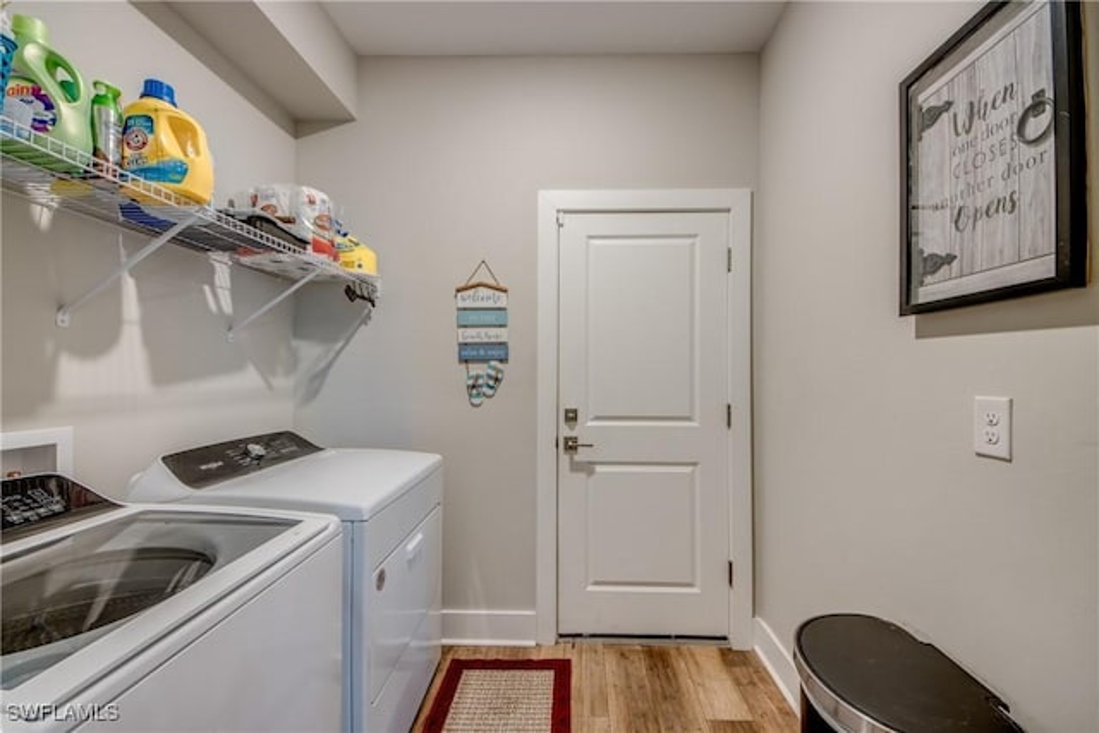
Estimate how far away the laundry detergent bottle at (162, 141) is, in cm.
117.7
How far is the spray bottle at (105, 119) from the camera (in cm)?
106.6
